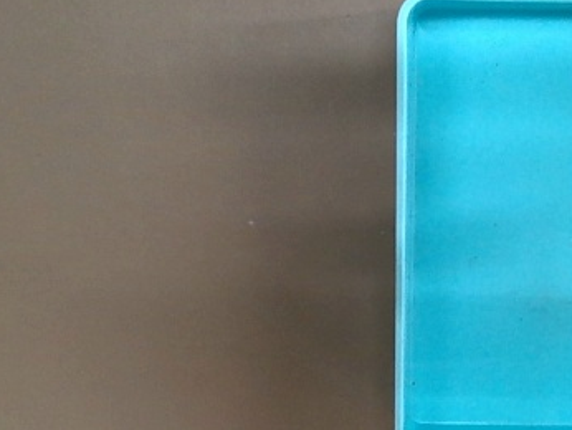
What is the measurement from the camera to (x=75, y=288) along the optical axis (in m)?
0.48

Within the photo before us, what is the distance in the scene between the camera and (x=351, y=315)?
0.45 m

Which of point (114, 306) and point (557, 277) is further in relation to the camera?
point (114, 306)

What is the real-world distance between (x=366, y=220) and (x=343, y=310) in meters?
0.07

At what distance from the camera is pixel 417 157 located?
406 millimetres

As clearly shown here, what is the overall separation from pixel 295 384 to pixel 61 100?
0.25m

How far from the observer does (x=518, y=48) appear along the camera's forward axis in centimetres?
37.5

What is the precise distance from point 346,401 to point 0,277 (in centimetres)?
26.4

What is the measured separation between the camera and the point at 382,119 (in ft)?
1.32

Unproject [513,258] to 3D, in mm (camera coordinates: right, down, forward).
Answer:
(154, 30, 418)

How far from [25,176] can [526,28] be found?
0.34m

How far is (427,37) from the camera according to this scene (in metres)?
0.38

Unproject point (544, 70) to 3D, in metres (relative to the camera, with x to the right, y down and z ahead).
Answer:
(0.157, -0.088, 0.375)

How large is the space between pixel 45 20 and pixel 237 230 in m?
0.17

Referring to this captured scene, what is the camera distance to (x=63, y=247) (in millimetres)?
469

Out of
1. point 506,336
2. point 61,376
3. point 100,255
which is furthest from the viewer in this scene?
point 61,376

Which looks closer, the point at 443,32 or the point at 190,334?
the point at 443,32

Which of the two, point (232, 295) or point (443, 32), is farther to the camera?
point (232, 295)

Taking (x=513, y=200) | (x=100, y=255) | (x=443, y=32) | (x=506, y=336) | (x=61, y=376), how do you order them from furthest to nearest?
(x=61, y=376) > (x=100, y=255) > (x=506, y=336) > (x=513, y=200) > (x=443, y=32)

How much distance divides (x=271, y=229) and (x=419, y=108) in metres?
0.13

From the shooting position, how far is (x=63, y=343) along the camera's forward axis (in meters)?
0.50

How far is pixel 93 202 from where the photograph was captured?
454 millimetres

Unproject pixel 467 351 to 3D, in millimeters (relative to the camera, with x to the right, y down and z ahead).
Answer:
(131, 99, 446)
